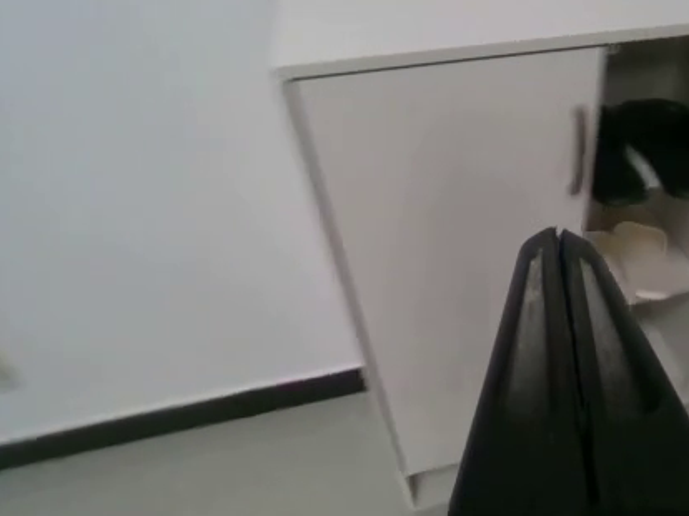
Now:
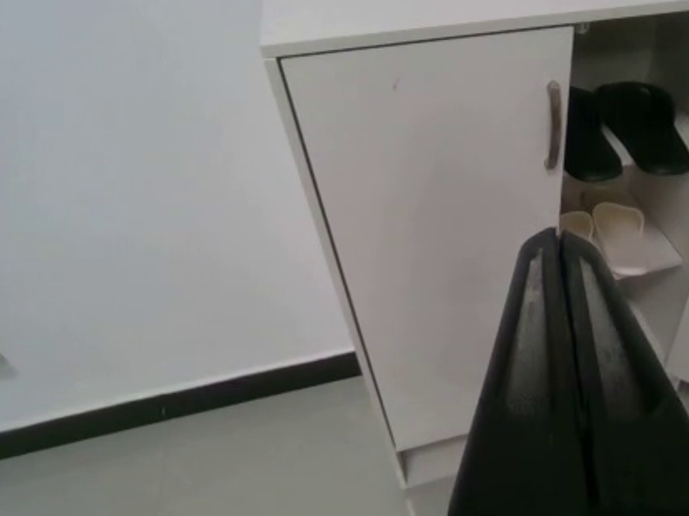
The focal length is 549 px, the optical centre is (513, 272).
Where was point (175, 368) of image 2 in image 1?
[181, 382]
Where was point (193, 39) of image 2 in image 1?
[205, 50]
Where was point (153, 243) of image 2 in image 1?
[161, 257]
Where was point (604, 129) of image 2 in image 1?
[629, 149]
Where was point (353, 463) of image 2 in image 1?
[360, 483]
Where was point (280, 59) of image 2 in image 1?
[295, 80]
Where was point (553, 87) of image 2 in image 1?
[579, 110]
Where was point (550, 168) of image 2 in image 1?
[573, 194]
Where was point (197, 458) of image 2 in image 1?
[201, 474]
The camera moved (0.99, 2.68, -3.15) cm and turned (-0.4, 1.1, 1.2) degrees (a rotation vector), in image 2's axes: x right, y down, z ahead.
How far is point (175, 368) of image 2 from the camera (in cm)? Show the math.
In image 1: (181, 382)
Lens distortion: small
Without the rotation = (181, 382) rotated by (0.4, -1.1, -1.2) degrees = (169, 386)
Shift in y = 386 - 368 = 18 px
Pixels from centre = 386 - 272 = 114 px
Depth = (focal length * move down - pixels from centre * move ahead) / shift = (549 * 2.68 - 114 * (-3.15)) / 18 = (1471.32 - (-359.1)) / 18 = 1830.42 / 18 = 101.7 cm
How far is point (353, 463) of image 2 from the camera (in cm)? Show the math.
In image 1: (360, 483)
Lens distortion: small
Without the rotation = (360, 483) rotated by (0.4, -1.1, -1.2) degrees = (353, 483)
Shift in y = 483 - 463 = 20 px
Pixels from centre = 483 - 272 = 211 px
Depth = (focal length * move down - pixels from centre * move ahead) / shift = (549 * 2.68 - 211 * (-3.15)) / 20 = (1471.32 - (-664.65)) / 20 = 2135.97 / 20 = 106.8 cm
